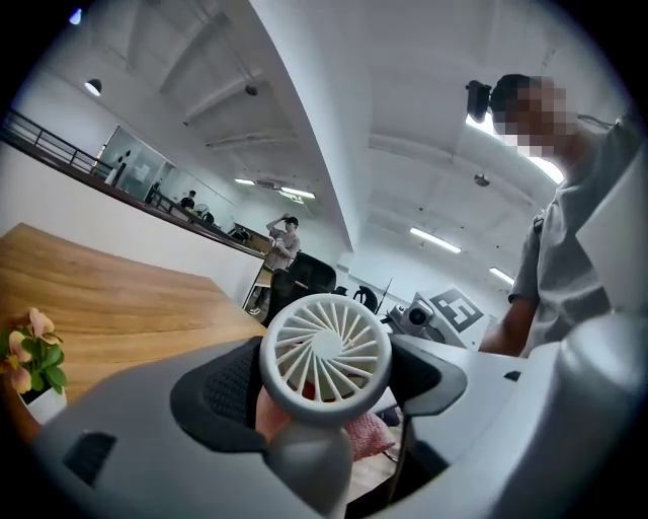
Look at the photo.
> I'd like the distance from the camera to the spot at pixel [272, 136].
Depth: 2875 millimeters.
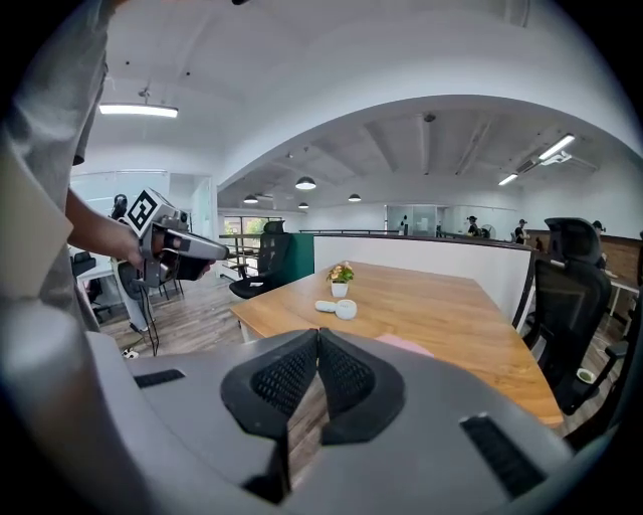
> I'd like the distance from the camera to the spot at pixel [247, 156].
Depth: 2144 millimeters.
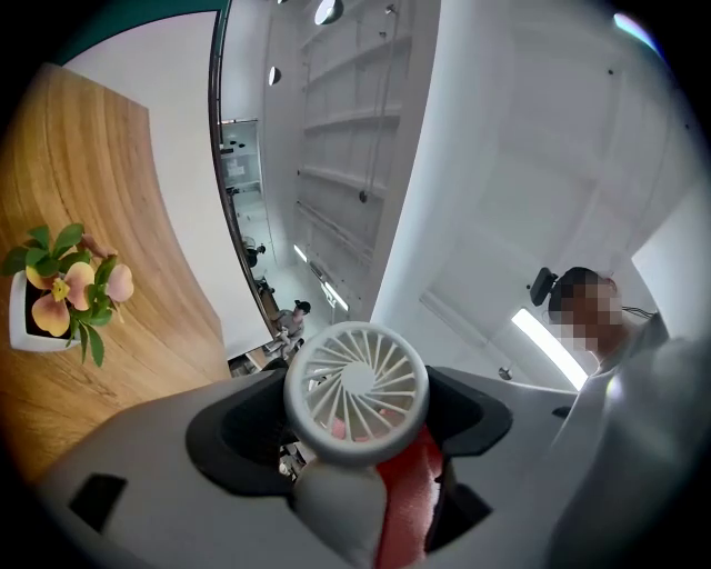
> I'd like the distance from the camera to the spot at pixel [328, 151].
Depth: 3640 millimeters.
